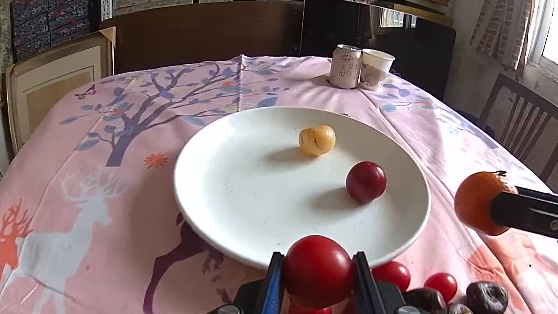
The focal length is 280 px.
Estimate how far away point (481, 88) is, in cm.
135.0
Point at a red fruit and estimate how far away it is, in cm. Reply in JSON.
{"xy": [317, 273], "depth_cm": 10.5}
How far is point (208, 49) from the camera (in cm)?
104.3
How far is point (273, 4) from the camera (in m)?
1.03
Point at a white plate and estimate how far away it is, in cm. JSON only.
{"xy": [247, 190], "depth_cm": 27.3}
